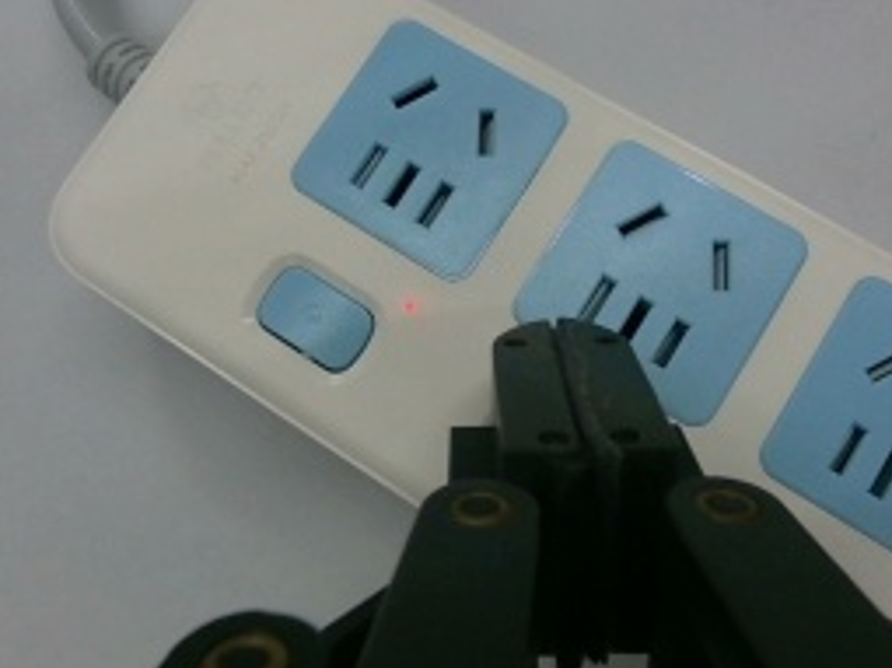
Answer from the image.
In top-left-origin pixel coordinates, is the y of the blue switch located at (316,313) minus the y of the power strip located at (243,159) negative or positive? positive
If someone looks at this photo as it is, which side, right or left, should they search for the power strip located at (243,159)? left
